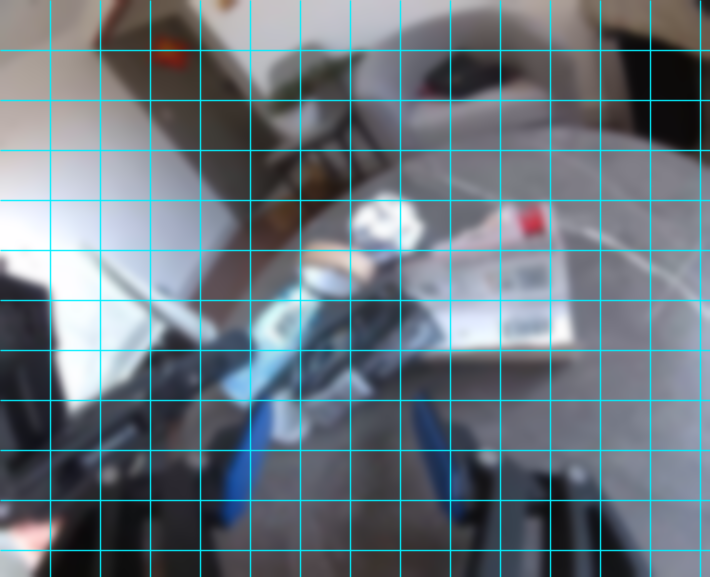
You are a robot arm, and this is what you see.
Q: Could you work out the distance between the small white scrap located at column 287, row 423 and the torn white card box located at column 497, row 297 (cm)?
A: about 12 cm
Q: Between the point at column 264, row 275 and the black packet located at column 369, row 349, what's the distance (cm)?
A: about 20 cm
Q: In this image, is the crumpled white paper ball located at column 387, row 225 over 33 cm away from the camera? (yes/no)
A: no
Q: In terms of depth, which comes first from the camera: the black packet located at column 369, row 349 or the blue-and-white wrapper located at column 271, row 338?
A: the black packet
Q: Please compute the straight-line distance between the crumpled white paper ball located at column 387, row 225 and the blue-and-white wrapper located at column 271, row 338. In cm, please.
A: about 10 cm
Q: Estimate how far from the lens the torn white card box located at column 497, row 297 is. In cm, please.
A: about 14 cm
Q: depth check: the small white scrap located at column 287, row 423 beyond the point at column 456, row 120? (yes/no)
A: no
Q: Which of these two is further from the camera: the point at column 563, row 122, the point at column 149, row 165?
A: the point at column 149, row 165
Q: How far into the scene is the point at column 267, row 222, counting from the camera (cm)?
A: about 205 cm
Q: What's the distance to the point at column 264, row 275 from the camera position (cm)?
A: about 30 cm
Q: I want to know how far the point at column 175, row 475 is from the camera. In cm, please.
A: about 6 cm
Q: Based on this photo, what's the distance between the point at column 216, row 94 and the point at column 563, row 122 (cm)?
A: about 251 cm
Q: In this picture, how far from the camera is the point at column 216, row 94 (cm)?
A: about 208 cm
